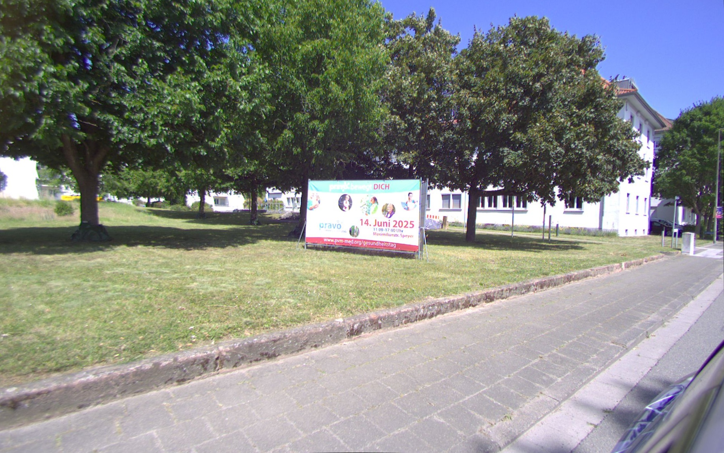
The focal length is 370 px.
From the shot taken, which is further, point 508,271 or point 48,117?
point 48,117

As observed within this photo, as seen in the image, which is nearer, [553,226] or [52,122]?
[52,122]

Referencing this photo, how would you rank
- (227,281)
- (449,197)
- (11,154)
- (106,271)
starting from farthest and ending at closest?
(449,197) > (11,154) > (106,271) > (227,281)

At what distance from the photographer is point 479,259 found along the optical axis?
957 cm

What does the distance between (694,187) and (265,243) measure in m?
42.4

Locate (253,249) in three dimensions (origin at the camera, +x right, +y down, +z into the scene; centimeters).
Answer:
(-295, 74, 1066)

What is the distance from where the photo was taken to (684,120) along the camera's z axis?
3469 cm

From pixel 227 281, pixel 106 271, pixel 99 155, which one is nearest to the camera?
pixel 227 281

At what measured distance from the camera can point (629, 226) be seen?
29.5 m

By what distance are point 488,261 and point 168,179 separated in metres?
31.2

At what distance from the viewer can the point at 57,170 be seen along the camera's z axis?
13594 millimetres

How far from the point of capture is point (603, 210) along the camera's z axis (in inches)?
1134

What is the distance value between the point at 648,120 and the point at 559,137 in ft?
92.8

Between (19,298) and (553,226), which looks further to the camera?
(553,226)

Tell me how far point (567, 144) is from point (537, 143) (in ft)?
3.05

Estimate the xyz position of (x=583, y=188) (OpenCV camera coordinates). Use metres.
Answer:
(10.09, -1.44, 16.66)

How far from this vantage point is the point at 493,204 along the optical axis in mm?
35513

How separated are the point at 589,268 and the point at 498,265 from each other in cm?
236

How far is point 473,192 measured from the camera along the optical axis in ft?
62.3

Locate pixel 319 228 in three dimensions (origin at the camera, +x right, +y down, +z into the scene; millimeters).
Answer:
(-1078, 189, 10667)

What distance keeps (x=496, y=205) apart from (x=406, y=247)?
28662 millimetres

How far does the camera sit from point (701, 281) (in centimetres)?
924

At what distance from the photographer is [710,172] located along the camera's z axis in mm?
34075
